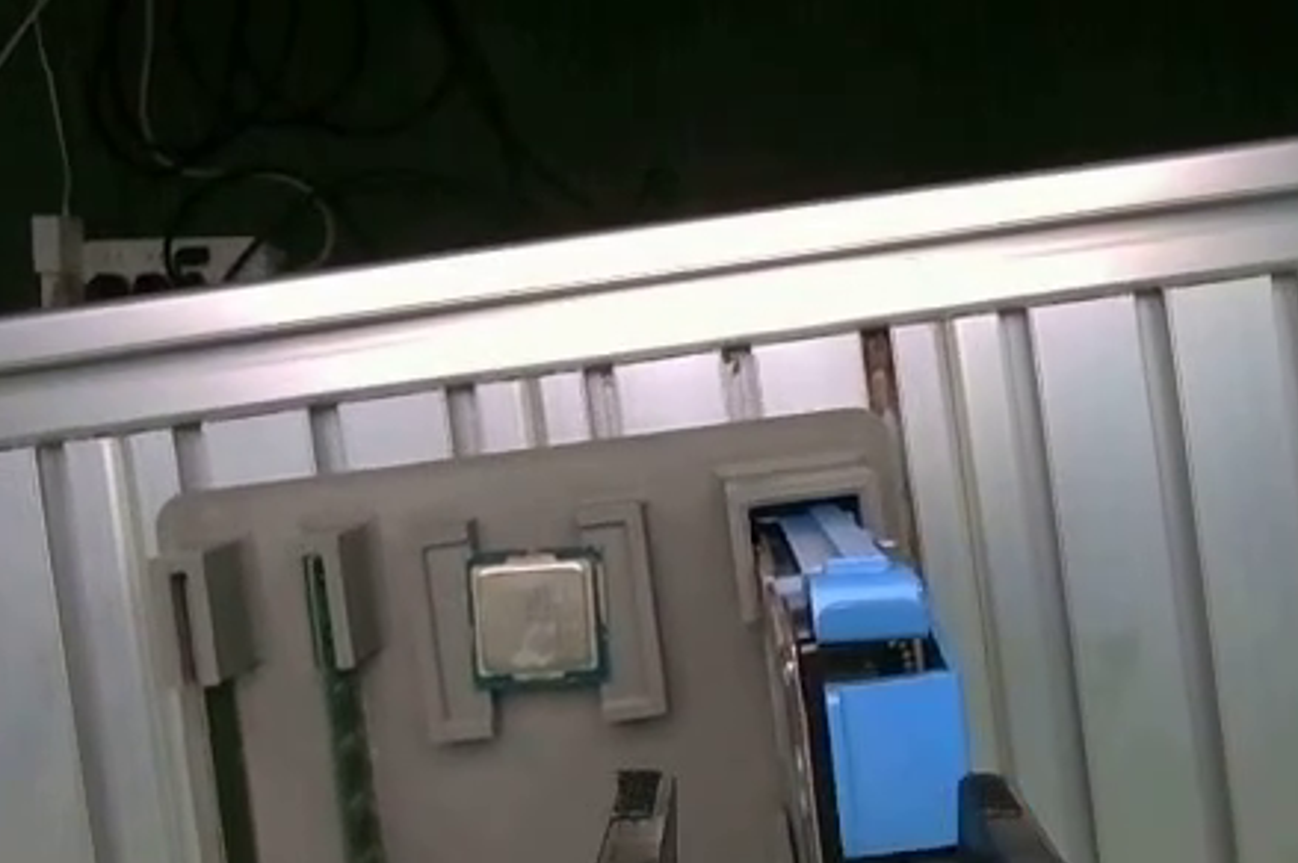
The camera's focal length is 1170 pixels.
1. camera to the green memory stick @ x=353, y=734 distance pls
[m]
0.315 metres.
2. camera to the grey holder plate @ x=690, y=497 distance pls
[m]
0.327 metres.
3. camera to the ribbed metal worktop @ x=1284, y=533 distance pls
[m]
0.336 metres.
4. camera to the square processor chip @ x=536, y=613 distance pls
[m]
0.315 metres.
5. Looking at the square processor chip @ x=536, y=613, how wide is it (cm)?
3.5 centimetres.
